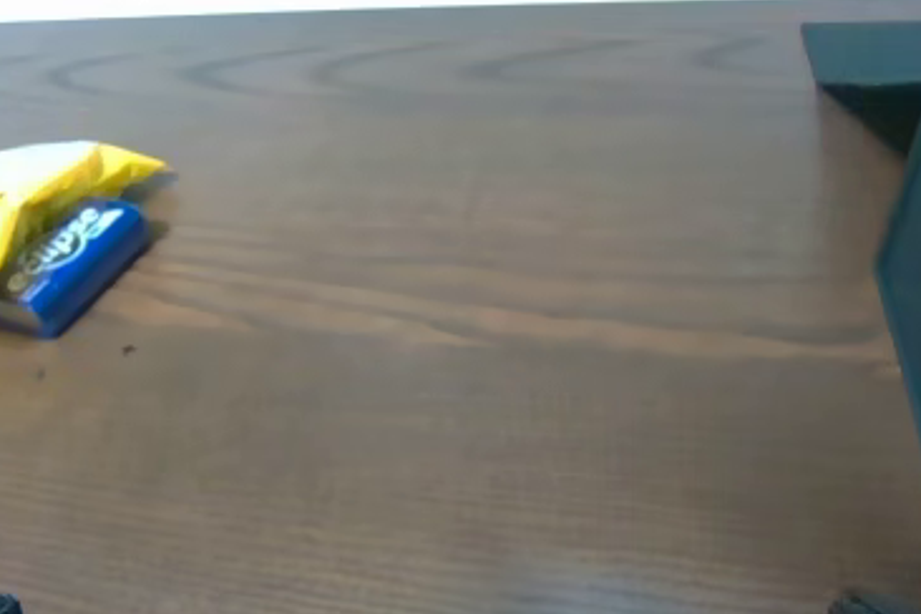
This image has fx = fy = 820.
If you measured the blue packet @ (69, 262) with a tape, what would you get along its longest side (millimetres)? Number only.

82

